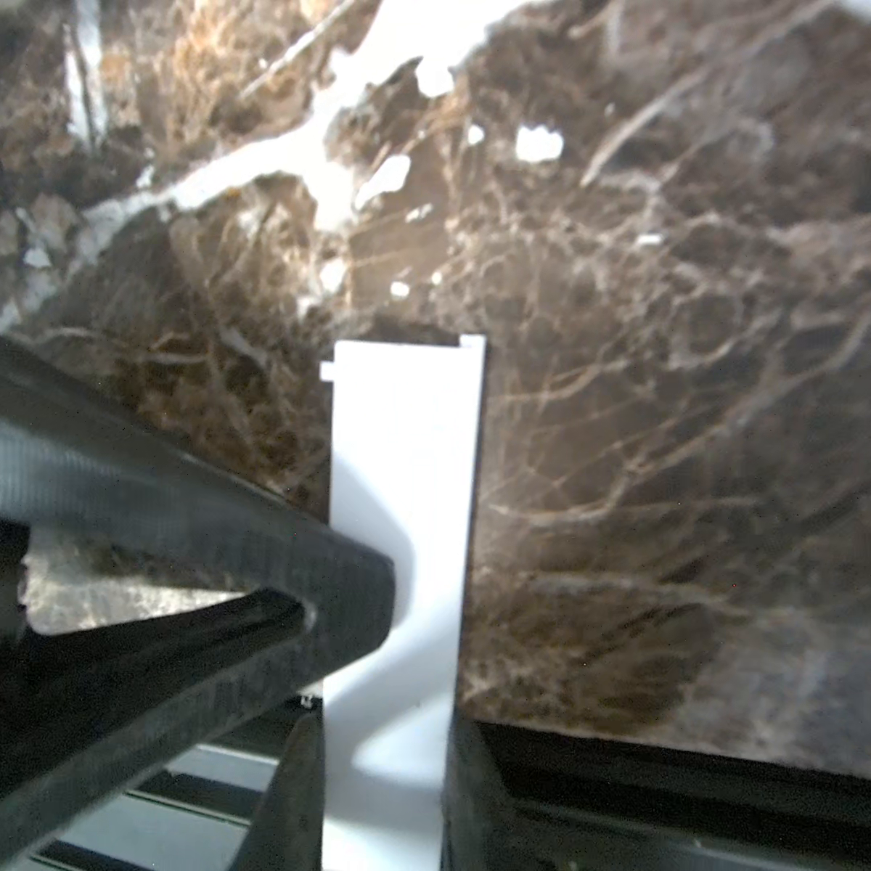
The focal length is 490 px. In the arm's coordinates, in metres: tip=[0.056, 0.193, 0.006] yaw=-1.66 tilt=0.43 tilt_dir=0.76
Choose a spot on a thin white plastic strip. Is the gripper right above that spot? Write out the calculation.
Thin white plastic strip: pixel (406, 409)
Where the gripper would land: (385, 726)
Error right in the image ~ 0.004 m
Error up in the image ~ 0.059 m
Image right, in the arm's axes = (cos(yaw), sin(yaw)) = (cos(-1.66), sin(-1.66)) = (-0.089, -0.996)
Image up, in the arm's axes = (-sin(yaw), cos(yaw)) = (0.996, -0.089)
Move = error right * image right + error up * image up = 0.004 * (-0.089, -0.996) + 0.059 * (0.996, -0.089) = (0.058, -0.009) m
Target = tip + move = (0.056, 0.193) + (0.058, -0.009) = (0.114, 0.184) m
Distance to move = sqrt(0.058**2 + (-0.009)**2) = 0.059 m
Lined up (within 0.02 m)? 0.059 >= 0.02, so no
